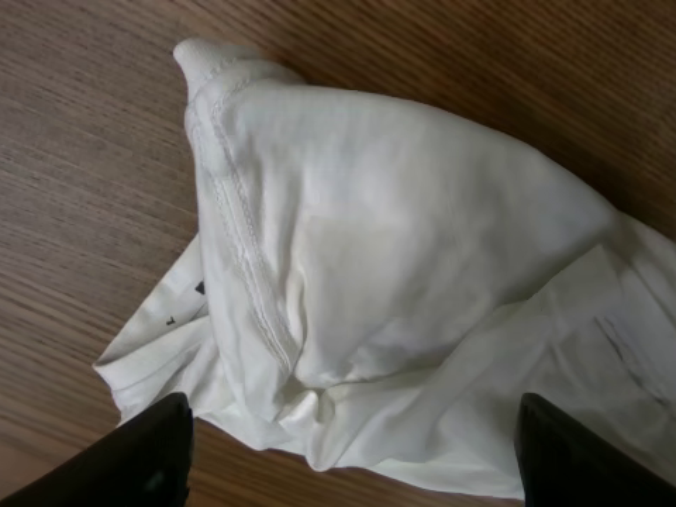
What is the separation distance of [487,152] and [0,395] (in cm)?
25.8

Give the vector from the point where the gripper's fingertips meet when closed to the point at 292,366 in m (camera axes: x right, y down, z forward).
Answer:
(-0.020, 0.008, 0.074)

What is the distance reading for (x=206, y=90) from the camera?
0.454 feet

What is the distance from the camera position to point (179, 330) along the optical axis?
0.656 ft

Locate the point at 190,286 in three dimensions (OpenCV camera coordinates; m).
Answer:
(-0.062, 0.014, 0.195)

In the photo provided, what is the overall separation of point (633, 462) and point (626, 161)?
14.2 centimetres

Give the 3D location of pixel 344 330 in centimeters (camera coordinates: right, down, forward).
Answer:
(0.2, 2.8, 16.4)

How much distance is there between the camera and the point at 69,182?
180mm

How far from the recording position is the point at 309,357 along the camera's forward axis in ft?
0.55

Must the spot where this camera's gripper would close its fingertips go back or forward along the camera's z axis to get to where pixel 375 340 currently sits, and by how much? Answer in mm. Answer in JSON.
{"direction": "forward", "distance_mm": 72}

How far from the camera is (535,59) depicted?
153mm

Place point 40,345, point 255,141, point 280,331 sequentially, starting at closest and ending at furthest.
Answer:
point 255,141
point 280,331
point 40,345

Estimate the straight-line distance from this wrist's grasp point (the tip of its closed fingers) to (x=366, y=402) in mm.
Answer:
79

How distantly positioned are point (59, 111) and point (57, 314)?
94 millimetres

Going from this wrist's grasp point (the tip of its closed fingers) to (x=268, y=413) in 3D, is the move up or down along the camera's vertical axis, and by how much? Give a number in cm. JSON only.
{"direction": "down", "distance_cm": 2.8}

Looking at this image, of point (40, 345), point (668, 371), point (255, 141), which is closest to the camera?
point (255, 141)

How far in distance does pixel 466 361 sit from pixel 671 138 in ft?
0.37

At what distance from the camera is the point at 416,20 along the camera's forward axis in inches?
5.85

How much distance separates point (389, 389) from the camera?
0.562 ft

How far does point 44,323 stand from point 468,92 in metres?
0.21

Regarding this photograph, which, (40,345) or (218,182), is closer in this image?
(218,182)

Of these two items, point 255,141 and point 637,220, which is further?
point 637,220

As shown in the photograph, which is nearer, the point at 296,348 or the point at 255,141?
the point at 255,141

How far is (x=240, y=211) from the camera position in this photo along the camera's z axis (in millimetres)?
150

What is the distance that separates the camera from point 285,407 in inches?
7.03

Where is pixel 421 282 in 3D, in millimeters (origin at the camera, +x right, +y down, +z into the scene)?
(30, 10, 161)

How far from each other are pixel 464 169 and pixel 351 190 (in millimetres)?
38
